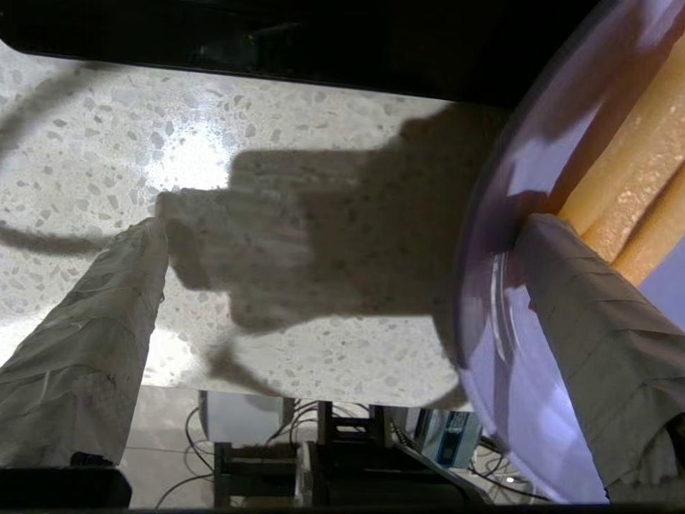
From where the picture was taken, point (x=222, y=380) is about 15.4 centimeters away.
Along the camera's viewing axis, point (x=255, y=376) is 15.4 centimeters out.
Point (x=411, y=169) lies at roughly 12.8 centimeters from the camera.
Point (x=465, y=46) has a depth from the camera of 11.3 centimeters.
